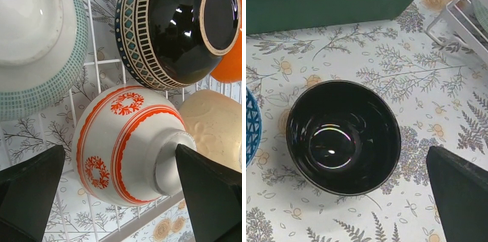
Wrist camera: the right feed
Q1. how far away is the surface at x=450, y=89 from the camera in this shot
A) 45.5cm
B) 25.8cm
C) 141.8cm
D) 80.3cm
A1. A

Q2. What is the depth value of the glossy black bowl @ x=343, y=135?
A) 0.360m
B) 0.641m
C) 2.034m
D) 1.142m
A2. A

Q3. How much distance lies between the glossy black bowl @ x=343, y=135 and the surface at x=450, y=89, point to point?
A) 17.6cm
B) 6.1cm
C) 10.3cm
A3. A

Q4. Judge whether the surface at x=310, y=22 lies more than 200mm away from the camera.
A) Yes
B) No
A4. A

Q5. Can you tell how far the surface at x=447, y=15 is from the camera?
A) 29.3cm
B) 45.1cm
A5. B

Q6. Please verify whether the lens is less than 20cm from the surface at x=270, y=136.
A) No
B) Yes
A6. A

